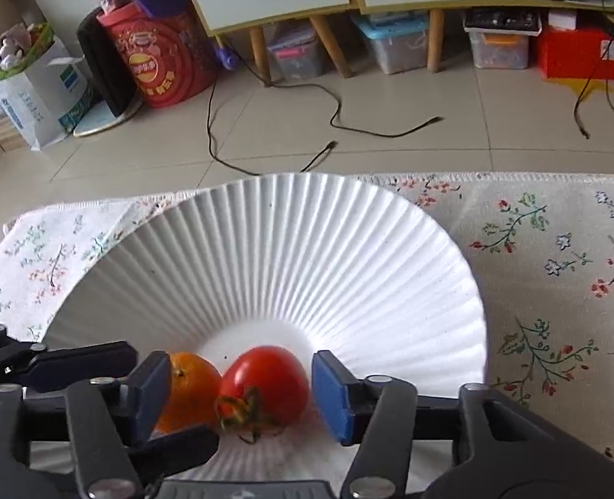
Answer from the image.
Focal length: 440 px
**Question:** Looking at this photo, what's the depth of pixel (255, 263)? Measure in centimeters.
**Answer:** 22.9 centimetres

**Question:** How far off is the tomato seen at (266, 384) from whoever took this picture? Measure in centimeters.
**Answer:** 15.4 centimetres

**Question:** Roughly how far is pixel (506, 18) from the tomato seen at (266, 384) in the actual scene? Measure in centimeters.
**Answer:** 98.5 centimetres

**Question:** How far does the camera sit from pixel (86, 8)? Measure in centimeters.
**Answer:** 122.2 centimetres

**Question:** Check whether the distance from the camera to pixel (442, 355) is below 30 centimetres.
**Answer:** Yes

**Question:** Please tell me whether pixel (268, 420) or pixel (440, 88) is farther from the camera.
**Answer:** Pixel (440, 88)

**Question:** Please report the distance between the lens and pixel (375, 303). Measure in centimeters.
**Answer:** 18.9 centimetres

